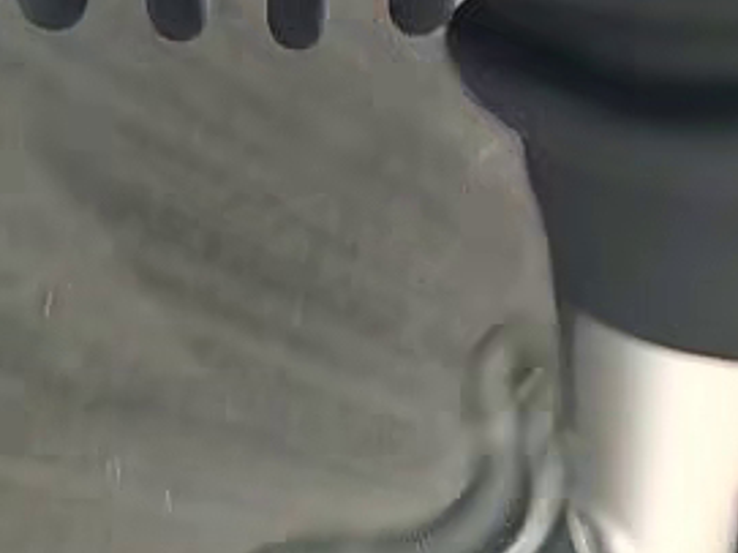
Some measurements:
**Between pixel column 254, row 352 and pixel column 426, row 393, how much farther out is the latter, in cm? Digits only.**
17.5

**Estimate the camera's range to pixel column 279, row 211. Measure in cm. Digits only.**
82.8

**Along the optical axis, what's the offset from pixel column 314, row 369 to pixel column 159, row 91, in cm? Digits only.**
-18.5

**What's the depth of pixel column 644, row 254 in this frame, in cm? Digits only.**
7.3

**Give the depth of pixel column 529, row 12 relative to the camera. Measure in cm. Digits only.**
7.1

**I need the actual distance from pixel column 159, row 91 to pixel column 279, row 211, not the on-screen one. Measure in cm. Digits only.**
17.4

